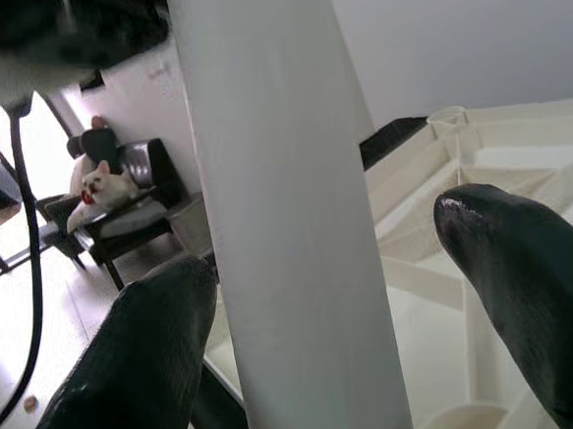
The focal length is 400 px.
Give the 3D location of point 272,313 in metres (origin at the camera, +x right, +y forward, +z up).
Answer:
(-0.003, 0.084, -0.021)

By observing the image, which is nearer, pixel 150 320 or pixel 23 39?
pixel 150 320

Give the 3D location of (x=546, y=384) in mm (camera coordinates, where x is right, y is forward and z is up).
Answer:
(44, 68, -29)

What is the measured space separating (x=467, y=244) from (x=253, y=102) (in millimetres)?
55

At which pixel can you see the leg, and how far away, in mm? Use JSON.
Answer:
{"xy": [286, 220], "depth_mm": 83}

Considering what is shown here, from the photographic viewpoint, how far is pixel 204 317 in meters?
0.086

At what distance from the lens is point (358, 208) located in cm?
8.6

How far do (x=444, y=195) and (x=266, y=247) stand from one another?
4.9 centimetres

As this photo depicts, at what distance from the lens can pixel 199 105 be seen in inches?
3.57

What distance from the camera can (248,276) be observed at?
8.7 cm

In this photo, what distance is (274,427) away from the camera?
0.277 ft

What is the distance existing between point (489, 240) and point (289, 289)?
0.135ft

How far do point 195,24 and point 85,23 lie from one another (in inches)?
1.77

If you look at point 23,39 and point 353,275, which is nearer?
point 353,275

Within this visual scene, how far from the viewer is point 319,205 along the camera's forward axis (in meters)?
0.083

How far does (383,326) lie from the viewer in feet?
0.288

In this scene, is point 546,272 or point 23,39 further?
point 23,39

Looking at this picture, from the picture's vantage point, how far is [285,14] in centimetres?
8.4
